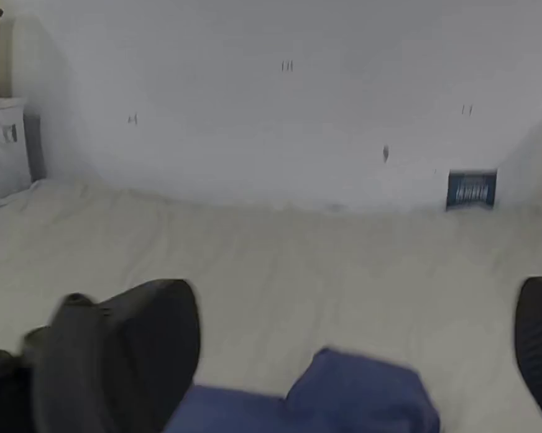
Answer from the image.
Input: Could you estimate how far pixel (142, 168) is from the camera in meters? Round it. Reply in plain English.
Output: The distance from the camera to pixel (142, 168) comes out to 1.4 m.
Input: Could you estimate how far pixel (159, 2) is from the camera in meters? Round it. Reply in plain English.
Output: The distance from the camera to pixel (159, 2) comes out to 1.1 m.
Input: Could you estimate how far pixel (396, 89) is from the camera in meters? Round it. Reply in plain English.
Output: The distance from the camera to pixel (396, 89) comes out to 1.0 m.
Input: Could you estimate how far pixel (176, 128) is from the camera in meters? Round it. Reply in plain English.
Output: The distance from the camera to pixel (176, 128) comes out to 1.3 m.
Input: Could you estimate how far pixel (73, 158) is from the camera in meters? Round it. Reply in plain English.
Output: The distance from the camera to pixel (73, 158) comes out to 1.5 m.
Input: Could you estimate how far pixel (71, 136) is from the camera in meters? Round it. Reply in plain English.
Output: The distance from the camera to pixel (71, 136) comes out to 1.5 m.
